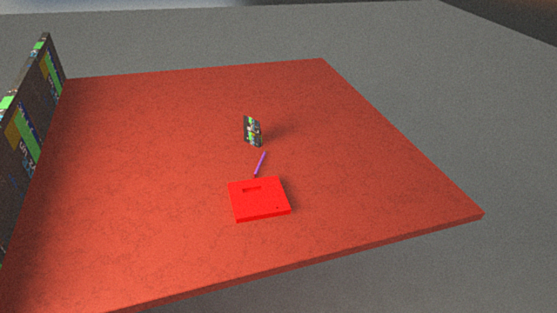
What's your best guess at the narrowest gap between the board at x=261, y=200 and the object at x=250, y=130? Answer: 0.146 m.
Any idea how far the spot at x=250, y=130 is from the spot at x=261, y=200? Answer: 0.255 m.
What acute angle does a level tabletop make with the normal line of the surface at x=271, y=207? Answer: 89 deg.
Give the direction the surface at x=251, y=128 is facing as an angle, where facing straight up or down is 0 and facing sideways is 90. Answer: 90 deg.
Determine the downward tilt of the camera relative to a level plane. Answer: 39 deg.
